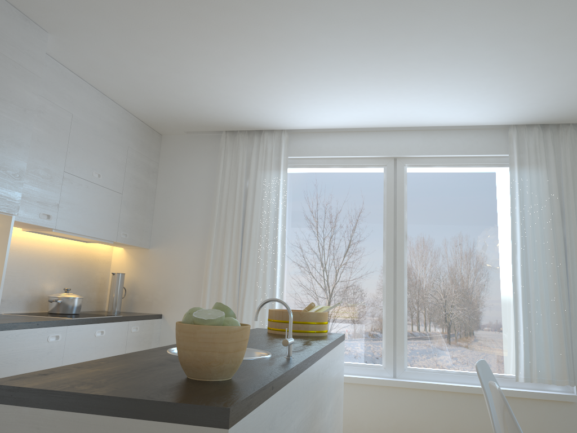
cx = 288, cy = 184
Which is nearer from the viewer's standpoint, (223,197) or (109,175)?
(109,175)

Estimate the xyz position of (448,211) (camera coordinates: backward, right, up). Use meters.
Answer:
(-4.42, 1.42, -0.24)

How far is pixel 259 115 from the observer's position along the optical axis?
4.36 m

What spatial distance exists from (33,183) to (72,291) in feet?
4.54

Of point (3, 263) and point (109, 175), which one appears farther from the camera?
point (109, 175)

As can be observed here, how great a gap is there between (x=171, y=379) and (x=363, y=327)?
3.29 meters

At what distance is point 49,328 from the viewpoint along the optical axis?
10.3 feet

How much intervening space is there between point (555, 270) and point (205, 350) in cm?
355

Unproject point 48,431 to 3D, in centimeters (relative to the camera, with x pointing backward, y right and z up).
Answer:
(-107, -52, -53)

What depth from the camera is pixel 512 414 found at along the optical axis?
1683mm

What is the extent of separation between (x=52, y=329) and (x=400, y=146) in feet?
10.3

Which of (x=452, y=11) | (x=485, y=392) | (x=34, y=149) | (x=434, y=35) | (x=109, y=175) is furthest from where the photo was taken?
(x=109, y=175)

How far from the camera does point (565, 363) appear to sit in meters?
3.76

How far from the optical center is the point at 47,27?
3.05 metres

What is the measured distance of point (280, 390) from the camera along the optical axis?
1452 mm

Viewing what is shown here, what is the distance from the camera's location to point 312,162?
474cm

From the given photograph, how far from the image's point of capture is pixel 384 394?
411 cm

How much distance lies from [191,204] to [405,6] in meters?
2.92

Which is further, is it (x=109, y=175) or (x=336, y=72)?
(x=109, y=175)

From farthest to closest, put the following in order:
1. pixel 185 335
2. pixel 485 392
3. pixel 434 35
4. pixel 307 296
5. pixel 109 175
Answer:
pixel 307 296 > pixel 109 175 > pixel 434 35 > pixel 485 392 > pixel 185 335

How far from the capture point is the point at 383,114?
4204mm

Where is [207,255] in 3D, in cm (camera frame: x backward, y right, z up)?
(-462, -75, -65)

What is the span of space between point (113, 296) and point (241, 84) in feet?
7.56
